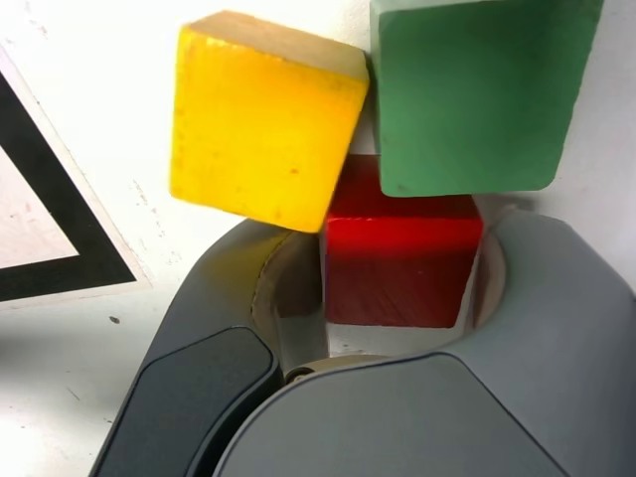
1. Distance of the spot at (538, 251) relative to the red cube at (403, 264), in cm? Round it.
The red cube at (403, 264) and the spot at (538, 251) are 3 centimetres apart.
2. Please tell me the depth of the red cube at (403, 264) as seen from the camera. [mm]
Seen from the camera, the red cube at (403, 264) lies at a depth of 102 millimetres.
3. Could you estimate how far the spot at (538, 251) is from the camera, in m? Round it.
In camera coordinates, the spot at (538, 251) has a depth of 0.08 metres.
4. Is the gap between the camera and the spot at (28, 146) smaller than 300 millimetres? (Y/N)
Y
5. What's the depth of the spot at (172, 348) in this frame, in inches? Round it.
In this image, the depth of the spot at (172, 348) is roughly 3 inches.
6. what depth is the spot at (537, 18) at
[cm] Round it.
From the viewpoint of this photo, the spot at (537, 18) is 7 centimetres away.
